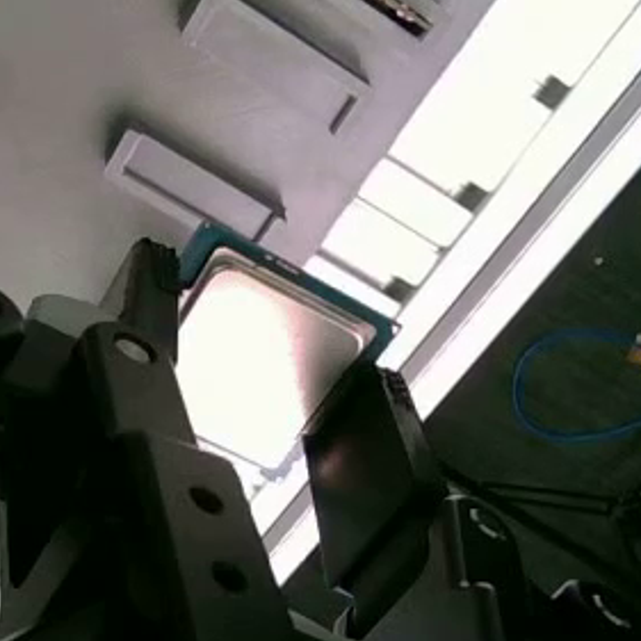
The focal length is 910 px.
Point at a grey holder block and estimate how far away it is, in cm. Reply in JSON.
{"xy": [229, 28], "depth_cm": 25.8}
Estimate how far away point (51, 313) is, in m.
0.126
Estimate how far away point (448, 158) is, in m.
0.295
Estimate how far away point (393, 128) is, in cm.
28.3
